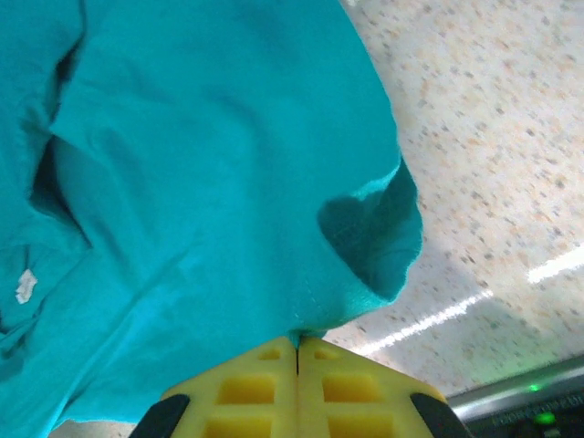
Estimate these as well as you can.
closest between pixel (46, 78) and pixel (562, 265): pixel (562, 265)
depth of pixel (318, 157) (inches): 8
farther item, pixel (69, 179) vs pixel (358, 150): pixel (69, 179)
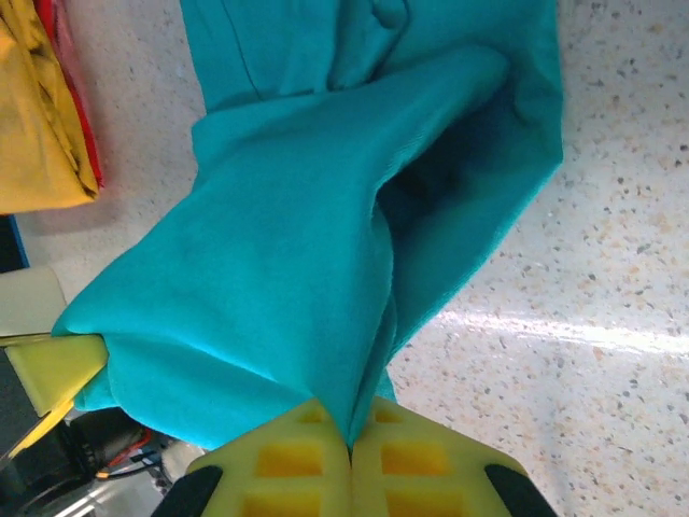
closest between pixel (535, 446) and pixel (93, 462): pixel (535, 446)
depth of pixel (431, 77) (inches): 7
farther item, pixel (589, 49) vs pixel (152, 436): pixel (152, 436)
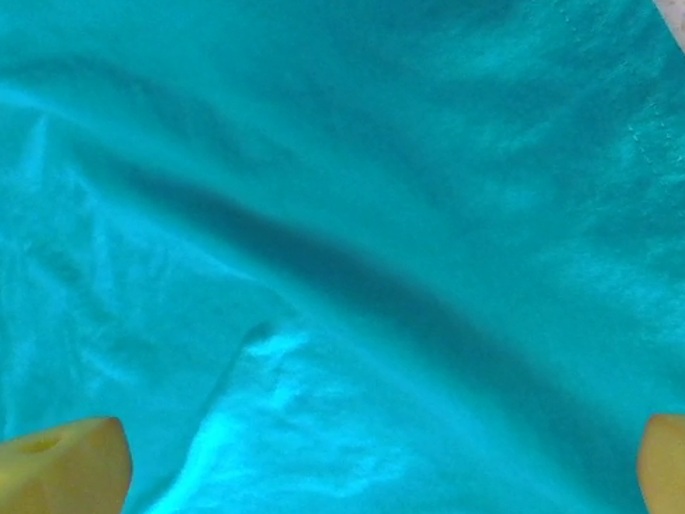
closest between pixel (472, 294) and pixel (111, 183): pixel (472, 294)
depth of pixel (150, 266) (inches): 9
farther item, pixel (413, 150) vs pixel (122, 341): pixel (122, 341)
